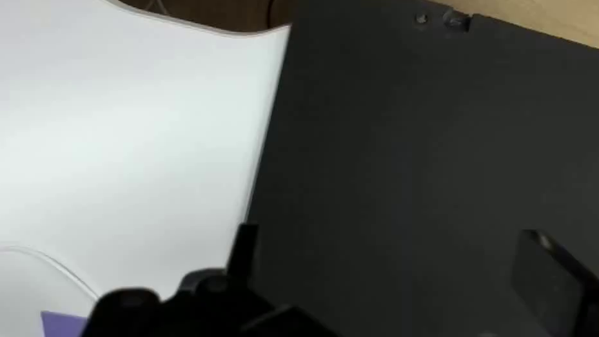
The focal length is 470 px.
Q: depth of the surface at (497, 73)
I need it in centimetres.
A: 47.3
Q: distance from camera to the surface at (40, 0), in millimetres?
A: 493
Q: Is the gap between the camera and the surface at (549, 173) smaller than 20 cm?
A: no
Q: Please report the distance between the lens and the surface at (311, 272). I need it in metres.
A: 0.590
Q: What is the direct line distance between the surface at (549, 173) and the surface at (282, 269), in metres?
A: 0.325
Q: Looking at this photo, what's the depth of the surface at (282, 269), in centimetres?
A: 59.2
